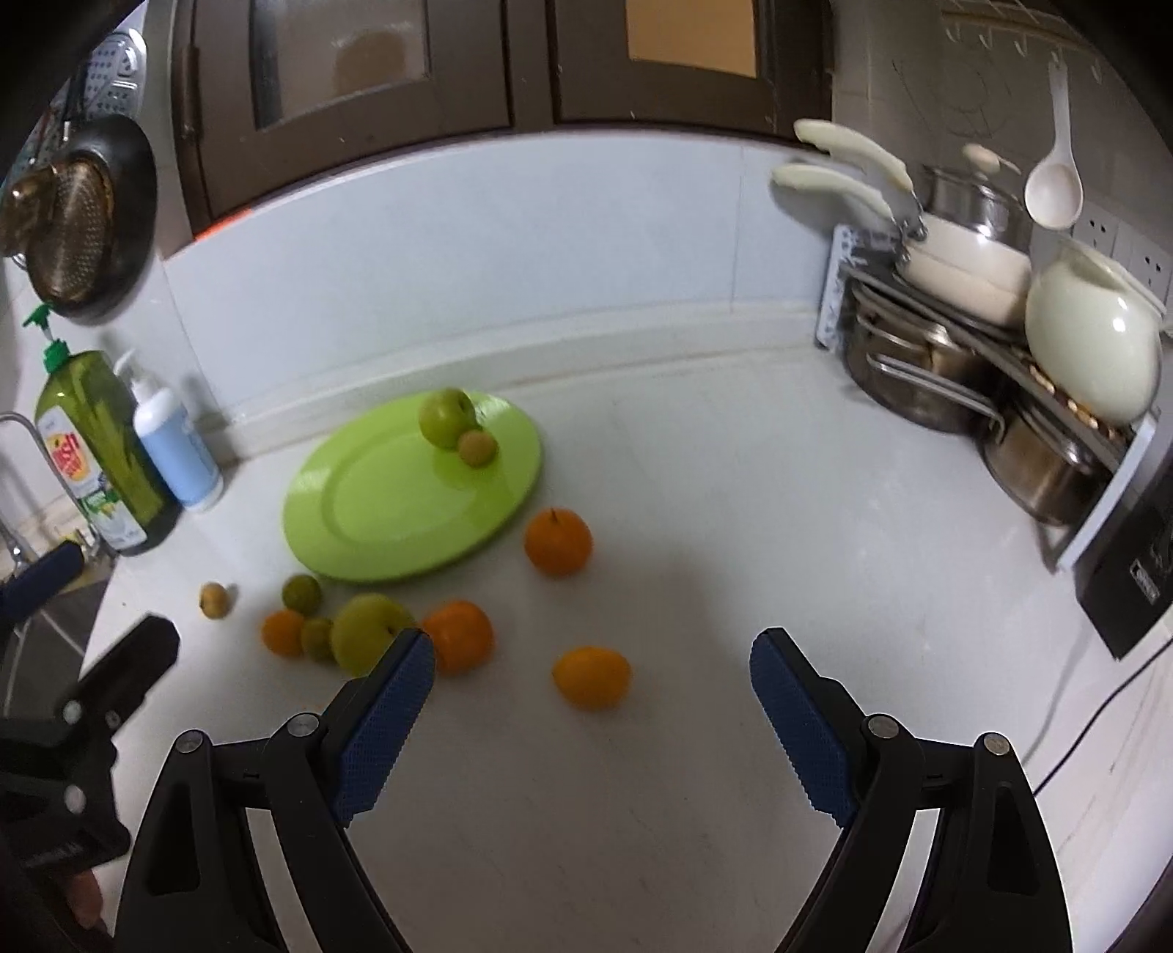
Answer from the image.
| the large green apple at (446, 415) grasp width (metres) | 0.050 |
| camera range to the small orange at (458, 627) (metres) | 0.218 |
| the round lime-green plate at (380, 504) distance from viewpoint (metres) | 0.331 |
